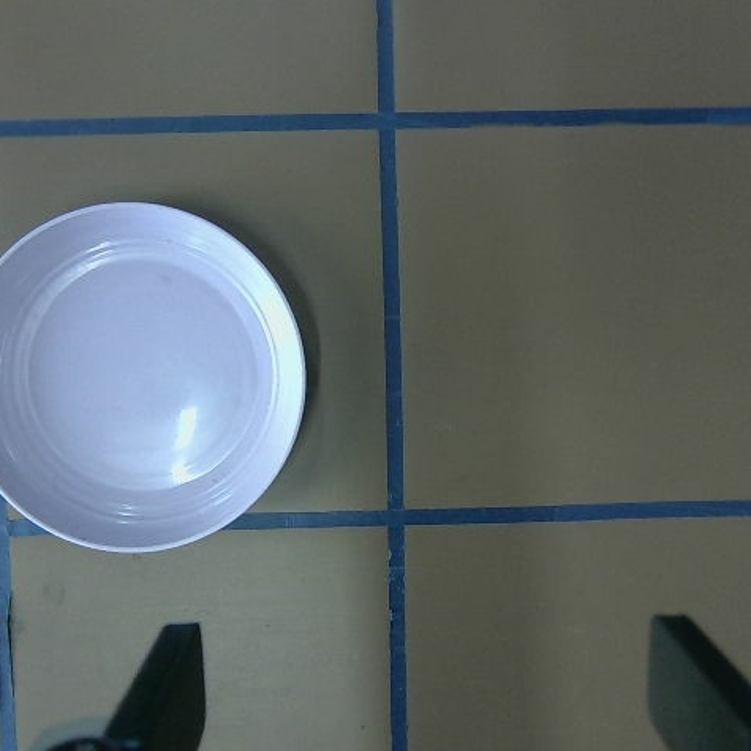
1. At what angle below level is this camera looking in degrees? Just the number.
87
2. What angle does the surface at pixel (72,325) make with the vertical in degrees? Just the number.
86
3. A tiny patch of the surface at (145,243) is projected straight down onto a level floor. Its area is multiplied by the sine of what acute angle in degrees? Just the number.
58
